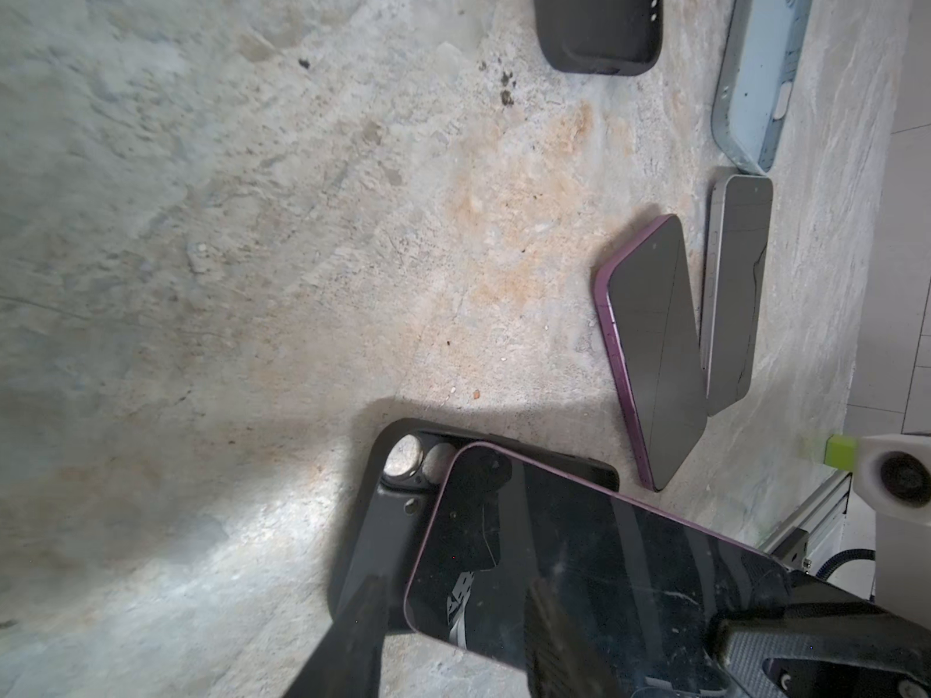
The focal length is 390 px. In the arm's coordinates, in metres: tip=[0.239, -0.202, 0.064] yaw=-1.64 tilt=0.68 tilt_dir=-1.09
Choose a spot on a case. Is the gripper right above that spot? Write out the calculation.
Case: at (395, 524)
Where the gripper would land: (368, 512)
Offset right in the image ≈ 0.010 m
Offset up in the image ≈ -0.007 m
Image right, in the arm's axes = (cos(yaw), sin(yaw)) = (cos(-1.64), sin(-1.64)) = (-0.069, -0.998)
Image up, in the arm's axes = (-sin(yaw), cos(yaw)) = (0.998, -0.069)
Move = offset right × image right + offset up × image up = 0.010 × (-0.069, -0.998) + (-0.007) × (0.998, -0.069) = (-0.008, -0.009) m
Target = tip + move = (0.239, -0.202) + (-0.008, -0.009) = (0.231, -0.211) m
Length of the move = √((-0.008)² + (-0.009)²) = 0.012 m
Lined up (within 0.02 m)? 0.012 < 0.02, so yes
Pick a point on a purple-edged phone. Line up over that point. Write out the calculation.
Purple-edged phone: at (582, 545)
Where the gripper would land: (368, 512)
Offset right in the image ≈ 0.070 m
Offset up in the image ≈ -0.018 m
Image right, in the arm's axes = (cos(yaw), sin(yaw)) = (cos(-1.64), sin(-1.64)) = (-0.069, -0.998)
Image up, in the arm's axes = (-sin(yaw), cos(yaw)) = (0.998, -0.069)
Move = offset right × image right + offset up × image up = 0.070 × (-0.069, -0.998) + (-0.018) × (0.998, -0.069) = (-0.023, -0.069) m
Target = tip + move = (0.239, -0.202) + (-0.023, -0.069) = (0.216, -0.271) m
Length of the move = √((-0.023)² + (-0.069)²) = 0.073 m
Already lined up (within 0.02 m)? 0.073 ≥ 0.02, so no
